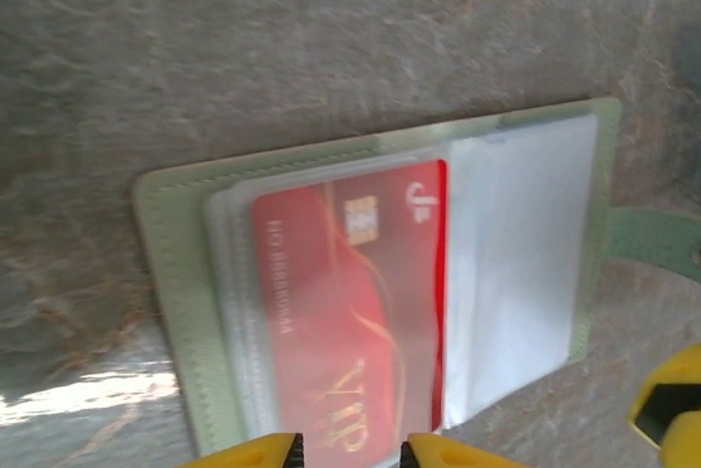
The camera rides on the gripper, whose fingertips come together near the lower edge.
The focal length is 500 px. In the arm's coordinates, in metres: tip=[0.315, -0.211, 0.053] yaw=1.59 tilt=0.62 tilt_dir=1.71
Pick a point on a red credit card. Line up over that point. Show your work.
Red credit card: pixel (352, 297)
Spot straight below the gripper: (260, 363)
Gap right in the picture: about 0.026 m
Gap up in the picture: about 0.012 m
Picture right, in the arm's axes = (cos(yaw), sin(yaw)) = (cos(1.59), sin(1.59)) = (-0.019, 1.000)
Picture up, in the arm's axes = (-sin(yaw), cos(yaw)) = (-1.000, -0.019)
Move = gap right * picture right + gap up * picture up = 0.026 * (-0.019, 1.000) + 0.012 * (-1.000, -0.019) = (-0.012, 0.026) m
New position = tip + move = (0.315, -0.211) + (-0.012, 0.026) = (0.303, -0.185) m
Length of the move = sqrt((-0.012)^2 + 0.026^2) = 0.029 m
Lined up before moving (within 0.02 m)? 0.029 >= 0.02, so no
